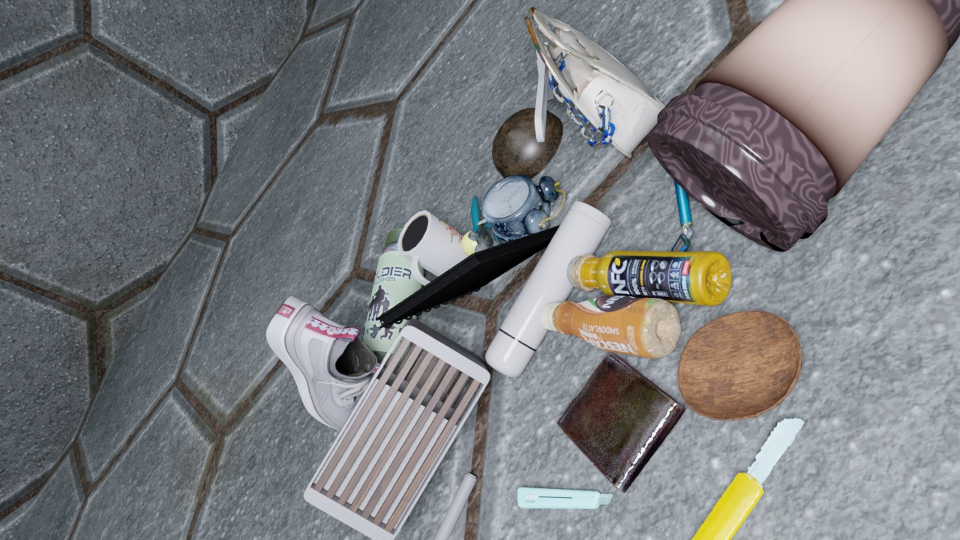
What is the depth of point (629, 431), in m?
0.667
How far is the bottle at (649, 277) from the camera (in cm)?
72.8
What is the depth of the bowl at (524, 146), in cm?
102.9
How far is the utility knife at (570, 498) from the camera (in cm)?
69.4
